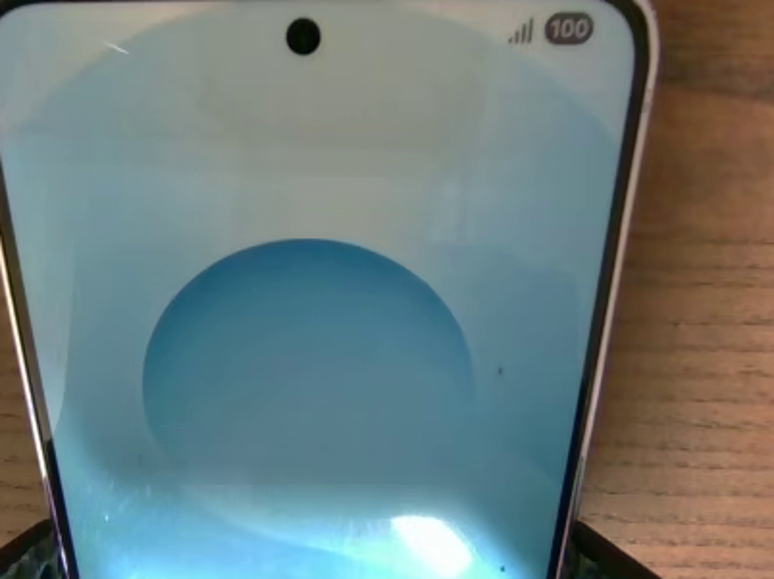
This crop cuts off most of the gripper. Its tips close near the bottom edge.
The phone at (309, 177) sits 5.9 centimeters from the gripper's fingertips.
